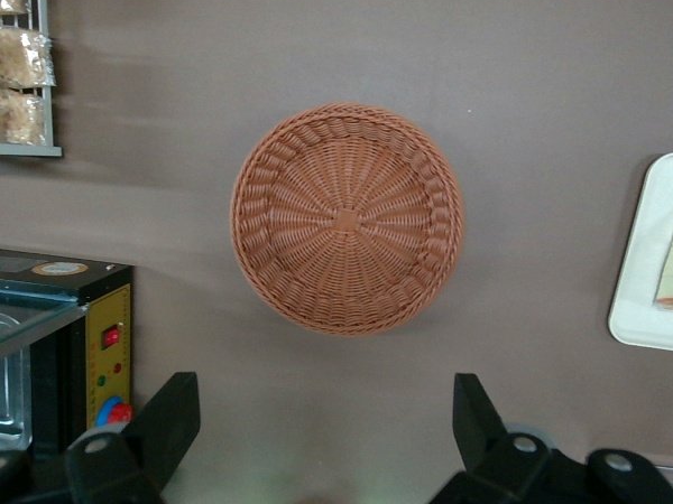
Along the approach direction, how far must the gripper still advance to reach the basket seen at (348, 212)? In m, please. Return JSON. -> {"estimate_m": 0.423}
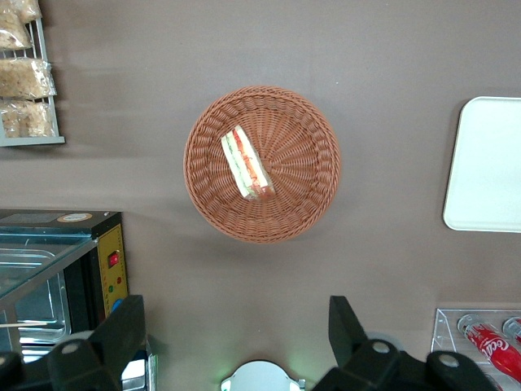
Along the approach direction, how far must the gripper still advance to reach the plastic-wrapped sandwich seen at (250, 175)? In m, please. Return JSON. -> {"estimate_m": 0.375}
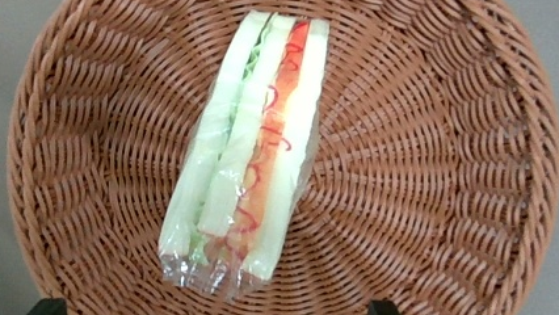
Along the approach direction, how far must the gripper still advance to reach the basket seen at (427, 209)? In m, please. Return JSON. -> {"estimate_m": 0.141}
